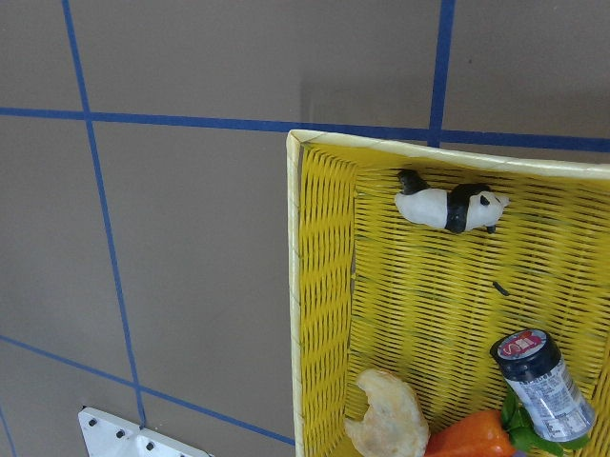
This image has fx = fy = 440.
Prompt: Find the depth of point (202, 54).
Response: 42.5 centimeters

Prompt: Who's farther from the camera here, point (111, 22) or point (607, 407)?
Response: Point (111, 22)

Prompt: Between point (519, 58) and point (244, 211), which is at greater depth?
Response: Point (244, 211)

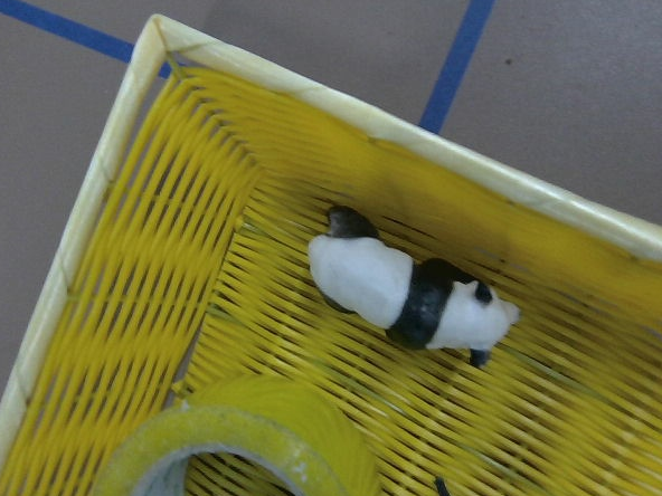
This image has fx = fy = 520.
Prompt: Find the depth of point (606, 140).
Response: 21.8 centimeters

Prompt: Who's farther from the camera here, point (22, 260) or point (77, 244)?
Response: Point (22, 260)

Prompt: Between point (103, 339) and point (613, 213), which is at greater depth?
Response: Point (103, 339)

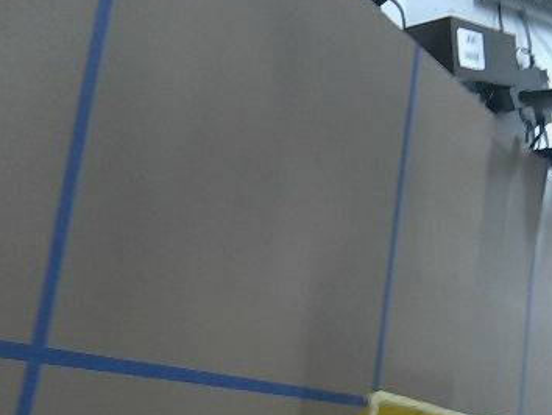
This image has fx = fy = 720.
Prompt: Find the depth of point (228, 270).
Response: 55.2 centimeters

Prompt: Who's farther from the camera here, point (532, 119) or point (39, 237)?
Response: Point (532, 119)

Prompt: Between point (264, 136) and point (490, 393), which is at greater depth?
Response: Point (490, 393)

